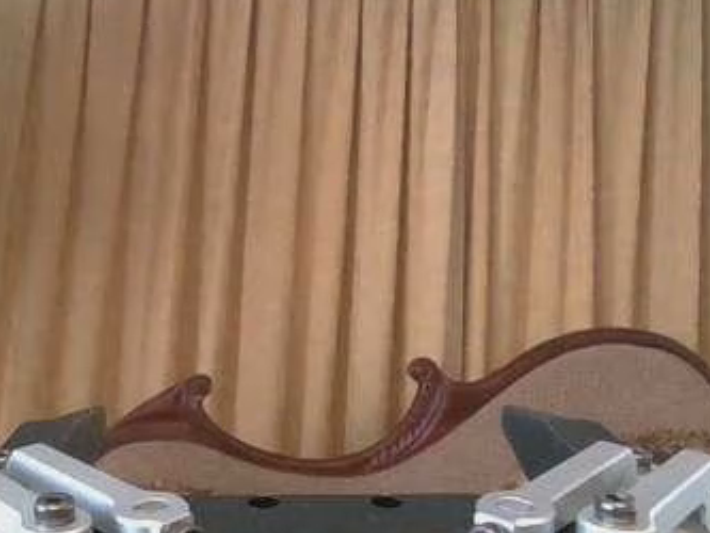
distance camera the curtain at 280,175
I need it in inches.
approximately 103 in
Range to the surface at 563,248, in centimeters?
approximately 278 cm
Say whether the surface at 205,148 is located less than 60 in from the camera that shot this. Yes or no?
no
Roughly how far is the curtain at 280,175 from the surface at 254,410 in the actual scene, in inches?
approximately 29 in
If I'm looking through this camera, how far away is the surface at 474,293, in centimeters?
approximately 271 cm
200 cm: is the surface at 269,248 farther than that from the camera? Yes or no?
yes
